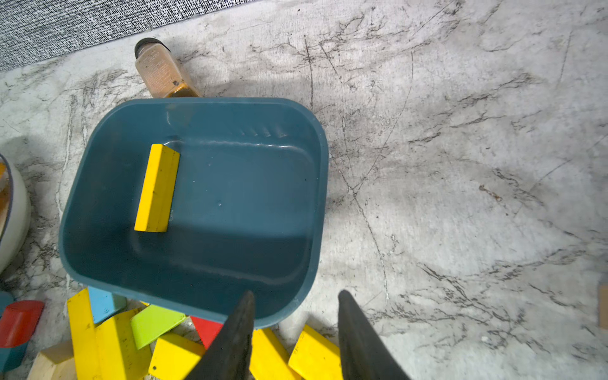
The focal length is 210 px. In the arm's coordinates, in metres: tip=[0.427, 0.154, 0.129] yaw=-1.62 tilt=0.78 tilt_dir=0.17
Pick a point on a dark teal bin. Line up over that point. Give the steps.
Dark teal bin: pixel (241, 238)
Spot straight below the gripper: (313, 288)
Gap right in the image ~ -0.084 m
Gap up in the image ~ 0.035 m
Image right, in the arm's axes = (cos(yaw), sin(yaw)) = (cos(-1.62), sin(-1.62)) = (-0.049, -0.999)
Image up, in the arm's axes = (-sin(yaw), cos(yaw)) = (0.999, -0.049)
Move = gap right * image right + gap up * image up = -0.084 * (-0.049, -0.999) + 0.035 * (0.999, -0.049) = (0.039, 0.082) m
Goal = tip + move = (0.427, 0.154) + (0.039, 0.082) = (0.466, 0.236) m
Distance to move = sqrt(0.039**2 + 0.082**2) = 0.091 m
Already lined up (within 0.02 m)? 0.091 >= 0.02, so no
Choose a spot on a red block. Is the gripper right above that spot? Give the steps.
Red block: pixel (207, 329)
Spot straight below the gripper: (313, 288)
Gap right in the image ~ -0.109 m
Gap up in the image ~ -0.044 m
Image right, in the arm's axes = (cos(yaw), sin(yaw)) = (cos(-1.62), sin(-1.62)) = (-0.049, -0.999)
Image up, in the arm's axes = (-sin(yaw), cos(yaw)) = (0.999, -0.049)
Move = gap right * image right + gap up * image up = -0.109 * (-0.049, -0.999) + (-0.044) * (0.999, -0.049) = (-0.039, 0.111) m
Goal = tip + move = (0.427, 0.154) + (-0.039, 0.111) = (0.388, 0.265) m
Distance to move = sqrt((-0.039)**2 + 0.111**2) = 0.118 m
Lined up (within 0.02 m)? 0.118 >= 0.02, so no
